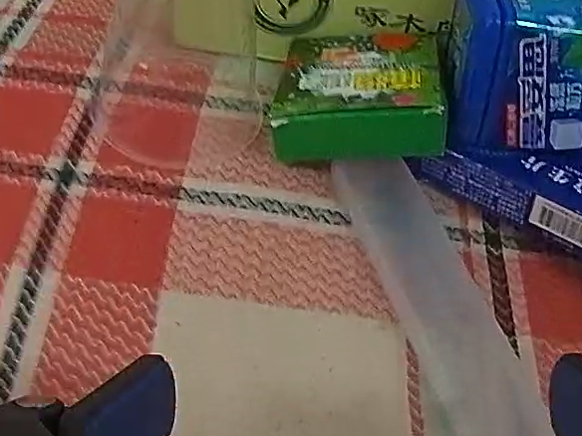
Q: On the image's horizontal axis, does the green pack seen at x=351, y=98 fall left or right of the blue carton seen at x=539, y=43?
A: Left
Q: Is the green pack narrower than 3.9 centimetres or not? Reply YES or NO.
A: NO
